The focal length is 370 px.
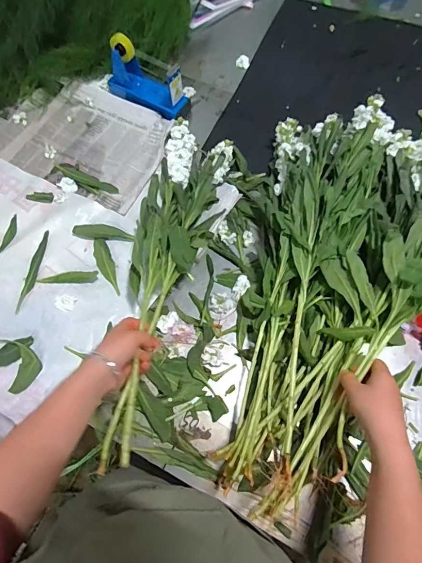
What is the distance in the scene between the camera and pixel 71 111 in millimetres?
892

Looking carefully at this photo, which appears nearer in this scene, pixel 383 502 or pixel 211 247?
pixel 383 502

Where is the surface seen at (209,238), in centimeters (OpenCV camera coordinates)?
(-0.3, -8.6, 73.5)

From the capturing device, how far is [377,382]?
48.6cm

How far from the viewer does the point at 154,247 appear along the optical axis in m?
0.655

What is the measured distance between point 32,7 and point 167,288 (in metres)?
0.754

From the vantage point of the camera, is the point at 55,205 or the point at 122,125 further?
the point at 122,125

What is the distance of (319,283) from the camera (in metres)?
0.620

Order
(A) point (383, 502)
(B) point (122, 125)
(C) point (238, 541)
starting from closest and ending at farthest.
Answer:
(C) point (238, 541) < (A) point (383, 502) < (B) point (122, 125)

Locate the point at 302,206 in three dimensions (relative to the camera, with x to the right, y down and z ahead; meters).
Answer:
(0.161, -0.133, 0.654)

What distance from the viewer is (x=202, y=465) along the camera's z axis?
1.898 feet

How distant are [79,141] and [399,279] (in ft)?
2.399

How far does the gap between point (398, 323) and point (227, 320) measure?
28.1 cm

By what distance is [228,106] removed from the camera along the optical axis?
90.0cm

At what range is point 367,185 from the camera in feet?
2.204

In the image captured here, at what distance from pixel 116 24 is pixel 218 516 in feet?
3.303

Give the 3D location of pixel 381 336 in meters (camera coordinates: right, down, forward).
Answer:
(0.254, 0.083, 0.551)

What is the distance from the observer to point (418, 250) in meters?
0.576

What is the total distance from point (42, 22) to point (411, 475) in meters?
1.107

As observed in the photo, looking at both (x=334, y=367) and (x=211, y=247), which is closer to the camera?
(x=334, y=367)

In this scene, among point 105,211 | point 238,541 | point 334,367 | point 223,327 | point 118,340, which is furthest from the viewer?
point 105,211

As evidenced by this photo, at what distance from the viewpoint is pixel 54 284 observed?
68.8 centimetres

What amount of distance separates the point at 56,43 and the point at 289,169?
670 millimetres
